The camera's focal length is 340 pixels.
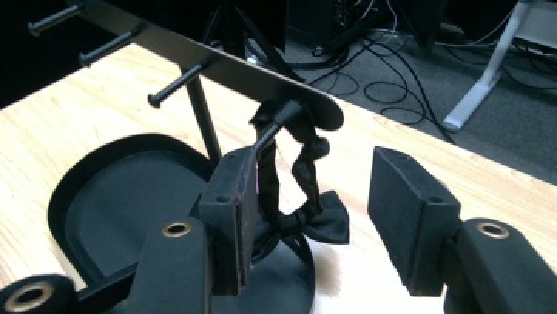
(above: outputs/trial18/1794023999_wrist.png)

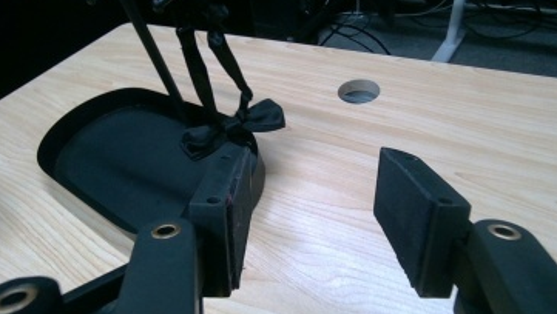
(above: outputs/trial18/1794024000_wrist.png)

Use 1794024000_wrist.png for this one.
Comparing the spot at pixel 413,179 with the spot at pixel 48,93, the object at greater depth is the spot at pixel 48,93.
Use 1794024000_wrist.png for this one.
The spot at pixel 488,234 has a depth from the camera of 7 centimetres.
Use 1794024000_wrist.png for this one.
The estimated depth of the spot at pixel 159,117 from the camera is 44 centimetres.
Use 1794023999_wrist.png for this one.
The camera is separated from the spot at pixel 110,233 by 34 centimetres.
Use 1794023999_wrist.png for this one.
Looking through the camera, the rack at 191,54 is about 21 centimetres away.
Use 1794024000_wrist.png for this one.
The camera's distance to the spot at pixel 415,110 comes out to 36 centimetres.
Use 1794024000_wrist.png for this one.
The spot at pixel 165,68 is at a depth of 36 centimetres.
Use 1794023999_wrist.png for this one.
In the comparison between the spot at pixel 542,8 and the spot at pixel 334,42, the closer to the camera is the spot at pixel 542,8.
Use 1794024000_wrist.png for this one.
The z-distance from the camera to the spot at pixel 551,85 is 35 centimetres.
